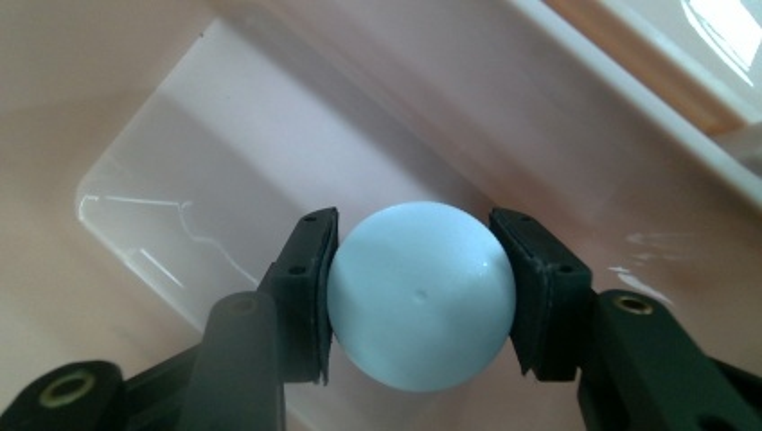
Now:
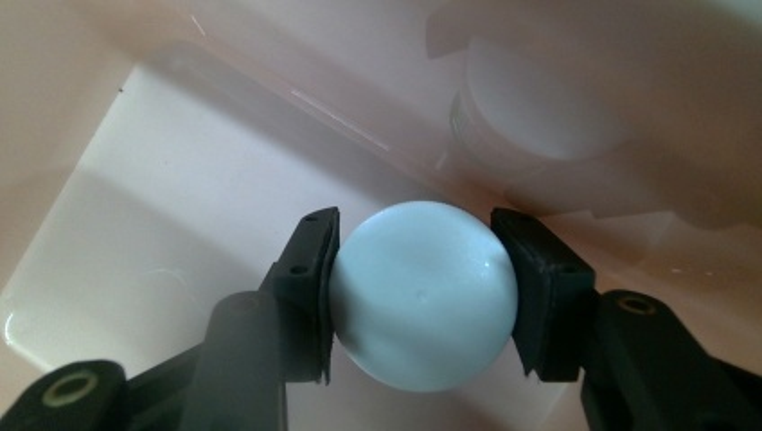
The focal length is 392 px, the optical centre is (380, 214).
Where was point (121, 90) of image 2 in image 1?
[201, 35]
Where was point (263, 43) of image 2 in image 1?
[320, 16]
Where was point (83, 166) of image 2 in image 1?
[162, 89]
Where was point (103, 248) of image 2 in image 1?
[167, 158]
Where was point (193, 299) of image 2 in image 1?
[233, 208]
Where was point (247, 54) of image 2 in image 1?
[306, 22]
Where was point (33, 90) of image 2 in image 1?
[145, 22]
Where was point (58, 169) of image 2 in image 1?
[143, 89]
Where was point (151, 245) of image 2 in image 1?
[206, 161]
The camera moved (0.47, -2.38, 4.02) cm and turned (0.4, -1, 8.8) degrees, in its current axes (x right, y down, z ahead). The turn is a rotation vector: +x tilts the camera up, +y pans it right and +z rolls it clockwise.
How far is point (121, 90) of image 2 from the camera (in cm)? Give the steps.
Match in image 1: (201, 35)
Lens distortion: small
Without the rotation = (201, 35) rotated by (-0.4, 1, -8.8) degrees = (185, 68)
Parallax in x = 185 - 121 = 64 px
Pixels from centre = 185 - 380 = -195 px
Depth = (focal length * move right - pixels from centre * move ahead) / parallax = (392 * 0.47 - (-195) * 4.02) / 64 = (184.24 - (-783.9)) / 64 = 968.14 / 64 = 15.1 cm
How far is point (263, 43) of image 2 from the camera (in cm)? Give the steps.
Match in image 1: (320, 16)
Lens distortion: small
Without the rotation = (320, 16) rotated by (-0.4, 1, -8.8) degrees = (298, 31)
Parallax in x = 298 - 263 = 35 px
Pixels from centre = 298 - 380 = -82 px
Depth = (focal length * move right - pixels from centre * move ahead) / parallax = (392 * 0.47 - (-82) * 4.02) / 35 = (184.24 - (-329.64)) / 35 = 513.88 / 35 = 14.7 cm
